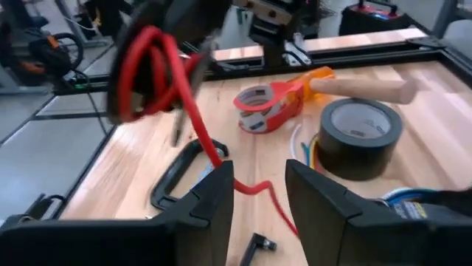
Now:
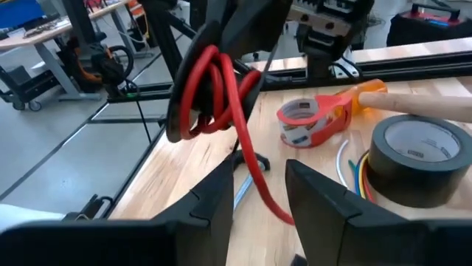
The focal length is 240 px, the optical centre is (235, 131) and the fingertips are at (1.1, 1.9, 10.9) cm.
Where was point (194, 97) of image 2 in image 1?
[134, 77]
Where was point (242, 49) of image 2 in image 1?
[187, 31]
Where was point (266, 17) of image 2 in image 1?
[211, 1]
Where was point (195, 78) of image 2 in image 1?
[134, 58]
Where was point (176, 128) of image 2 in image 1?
[116, 111]
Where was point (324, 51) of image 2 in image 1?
[268, 38]
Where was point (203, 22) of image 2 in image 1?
[142, 2]
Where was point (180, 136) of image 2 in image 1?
[121, 119]
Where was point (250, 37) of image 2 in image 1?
[195, 19]
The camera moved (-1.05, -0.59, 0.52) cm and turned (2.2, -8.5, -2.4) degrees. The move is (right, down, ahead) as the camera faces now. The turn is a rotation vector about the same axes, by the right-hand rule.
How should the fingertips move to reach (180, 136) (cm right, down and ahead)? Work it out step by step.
Same point in image 1: (121, 119)
Lens distortion: small
With the camera's turn undone = (121, 119) rotated by (-2.2, 8.5, 2.4) degrees = (163, 125)
Disparity in x = 163 − 180 = -17 px
Pixels from centre = 163 − 235 = -72 px
Depth = (focal length × move right − pixels from centre × move ahead) / disparity = (240 × (-1.05) − (-72) × 0.52) / (-17) = (-252 − (-37.44)) / (-17) = -214.56 / (-17) = 12.6 cm
Right of the camera = (x − centre x) × depth / focal length = (180 − 235) × 12.6 / 240 = -2.9 cm
Down from the camera = (y − centre y) × depth / focal length = (136 − 131) × 12.6 / 240 = 0.3 cm
From the fingertips = (right, down, depth) − fingertips = (-2.9, 0.3, 12.6) − (1.1, 1.9, 10.9) = (-4.0, -1.6, 1.7) cm
Would the fingertips close on that exact spot? no
